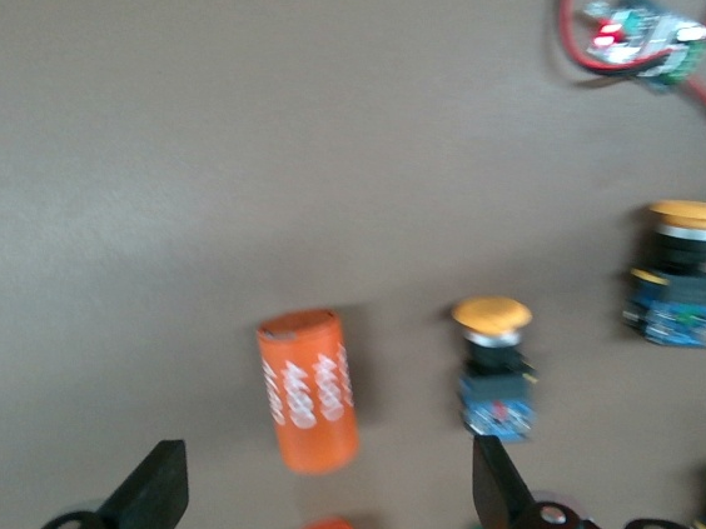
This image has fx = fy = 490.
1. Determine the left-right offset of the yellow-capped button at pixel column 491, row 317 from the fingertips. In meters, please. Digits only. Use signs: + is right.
0.080
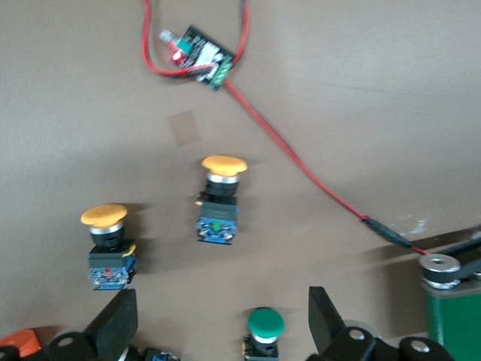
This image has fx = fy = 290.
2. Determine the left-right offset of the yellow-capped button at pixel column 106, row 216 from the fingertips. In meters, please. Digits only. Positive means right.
-0.114
